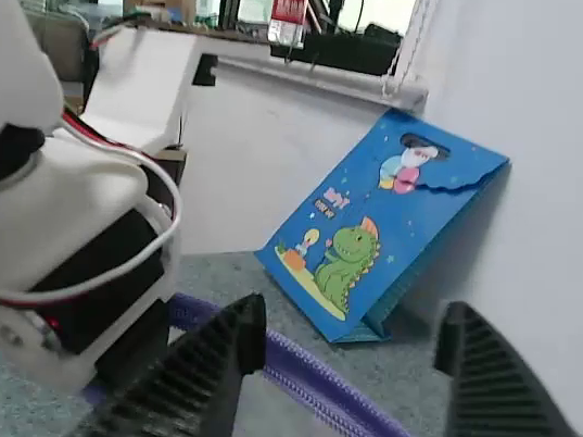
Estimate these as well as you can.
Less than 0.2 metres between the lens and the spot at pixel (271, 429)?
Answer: nope
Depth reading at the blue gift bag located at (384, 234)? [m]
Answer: 0.520
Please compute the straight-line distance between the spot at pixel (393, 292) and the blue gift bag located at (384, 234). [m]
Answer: 0.065
